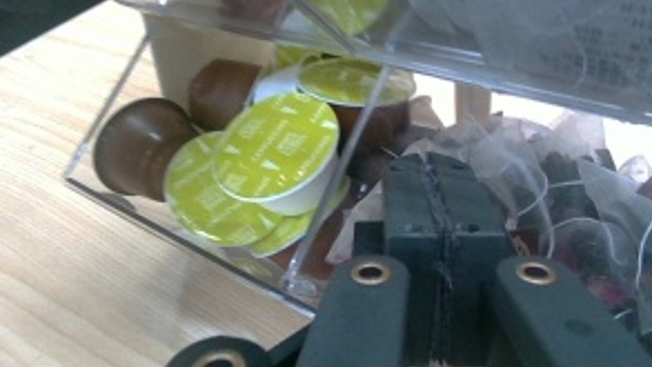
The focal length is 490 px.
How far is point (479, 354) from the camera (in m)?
0.080
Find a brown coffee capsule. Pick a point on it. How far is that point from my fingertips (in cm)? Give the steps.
Where the fingertips would meet: at (420, 194), depth ≈ 11.2 cm
Brown coffee capsule: at (221, 85), depth ≈ 24.2 cm
Ahead = object depth − fingertip depth = 24.2 − 11.2 = 13.0 cm
Right of the fingertips ≈ -8.9 cm
Down from the fingertips ≈ -4.7 cm
Total distance = √(ahead² + right² + down²) = √(13.0² + (-8.9)² + (-4.7)²) = 16.4 cm
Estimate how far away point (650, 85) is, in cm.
11.5
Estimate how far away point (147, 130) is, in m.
0.226
